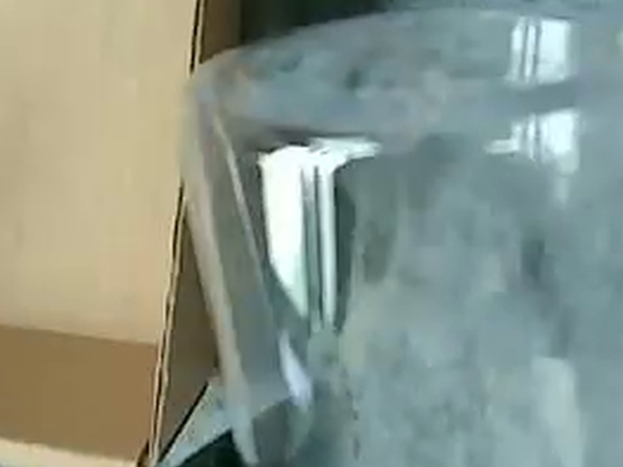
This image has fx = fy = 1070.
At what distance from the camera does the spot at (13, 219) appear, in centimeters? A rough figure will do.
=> About 23 cm.
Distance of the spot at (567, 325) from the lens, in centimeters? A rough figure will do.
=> About 9 cm.
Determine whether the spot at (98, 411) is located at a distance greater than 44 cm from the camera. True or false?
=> False.
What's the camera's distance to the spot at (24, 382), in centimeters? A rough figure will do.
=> Depth: 22 cm.
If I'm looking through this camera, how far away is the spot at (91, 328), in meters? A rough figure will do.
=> Roughly 0.23 m.
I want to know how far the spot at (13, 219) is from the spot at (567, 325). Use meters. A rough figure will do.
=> Straight line: 0.16 m.
